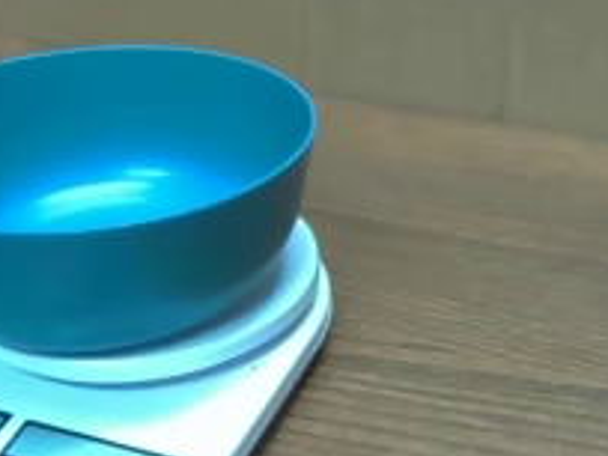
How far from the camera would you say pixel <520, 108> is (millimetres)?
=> 636 mm
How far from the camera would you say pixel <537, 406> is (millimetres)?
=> 388 mm
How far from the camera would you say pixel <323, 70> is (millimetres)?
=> 687 mm
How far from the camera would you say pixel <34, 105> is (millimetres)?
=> 450 mm
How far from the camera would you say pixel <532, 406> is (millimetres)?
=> 388 mm
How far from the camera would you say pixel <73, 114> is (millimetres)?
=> 461 mm
